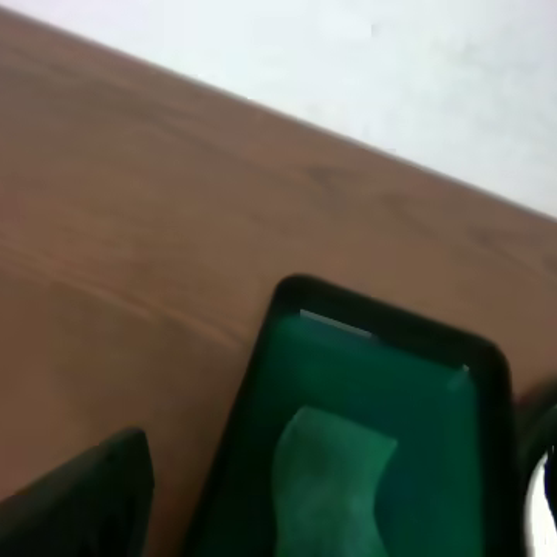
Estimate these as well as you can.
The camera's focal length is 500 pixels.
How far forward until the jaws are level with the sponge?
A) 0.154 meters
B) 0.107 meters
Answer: A) 0.154 meters
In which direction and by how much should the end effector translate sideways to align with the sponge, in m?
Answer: Left by 0.009 meters
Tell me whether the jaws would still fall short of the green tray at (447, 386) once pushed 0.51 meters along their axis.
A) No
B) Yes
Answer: A) No
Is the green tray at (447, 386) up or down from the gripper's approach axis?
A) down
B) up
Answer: A) down
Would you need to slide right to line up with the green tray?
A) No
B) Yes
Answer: B) Yes
